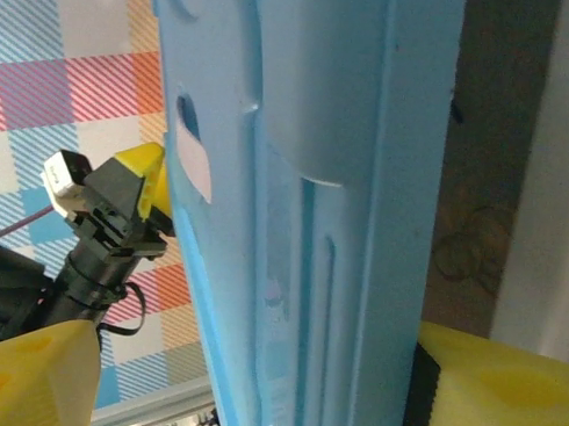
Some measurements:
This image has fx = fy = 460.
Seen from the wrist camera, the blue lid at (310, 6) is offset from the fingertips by 8 mm to the right.
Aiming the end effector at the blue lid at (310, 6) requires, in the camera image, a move up.
